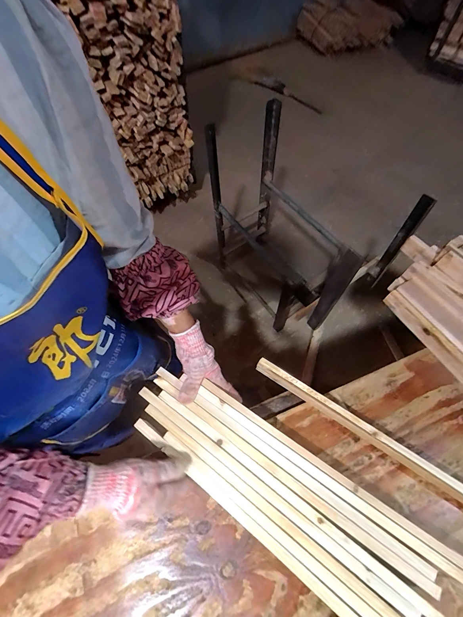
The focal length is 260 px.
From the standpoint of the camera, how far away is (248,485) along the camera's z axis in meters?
0.405

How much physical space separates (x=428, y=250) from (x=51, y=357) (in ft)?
2.321

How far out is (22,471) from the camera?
0.278 metres

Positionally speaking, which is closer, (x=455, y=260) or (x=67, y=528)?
(x=67, y=528)

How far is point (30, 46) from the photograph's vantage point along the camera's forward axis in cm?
16.9

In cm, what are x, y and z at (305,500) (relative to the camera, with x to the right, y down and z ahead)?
(11.1, 28.7, 39.6)

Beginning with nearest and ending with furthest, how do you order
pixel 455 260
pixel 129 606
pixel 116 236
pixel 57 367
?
1. pixel 57 367
2. pixel 116 236
3. pixel 129 606
4. pixel 455 260

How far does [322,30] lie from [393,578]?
2897 millimetres

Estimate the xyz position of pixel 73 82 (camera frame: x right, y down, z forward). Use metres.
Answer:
(-0.122, -0.174, 0.204)

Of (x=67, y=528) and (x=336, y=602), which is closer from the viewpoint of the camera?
(x=336, y=602)

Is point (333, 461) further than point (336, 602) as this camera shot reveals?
Yes

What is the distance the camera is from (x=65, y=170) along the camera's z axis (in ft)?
0.713

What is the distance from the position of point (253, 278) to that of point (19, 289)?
1.253 m

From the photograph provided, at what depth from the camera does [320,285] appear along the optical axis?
1.262 metres

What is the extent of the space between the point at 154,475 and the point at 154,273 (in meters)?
0.281

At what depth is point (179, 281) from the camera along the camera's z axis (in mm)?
401

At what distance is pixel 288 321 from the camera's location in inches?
51.50

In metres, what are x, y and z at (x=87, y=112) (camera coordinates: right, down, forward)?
(-0.120, -0.164, 0.221)

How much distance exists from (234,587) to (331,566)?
0.468 ft

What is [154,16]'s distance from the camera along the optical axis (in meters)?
0.890

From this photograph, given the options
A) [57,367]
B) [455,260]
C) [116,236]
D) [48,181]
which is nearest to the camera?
[48,181]

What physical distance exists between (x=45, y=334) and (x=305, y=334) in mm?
1180

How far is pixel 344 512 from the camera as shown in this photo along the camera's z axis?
0.389 meters
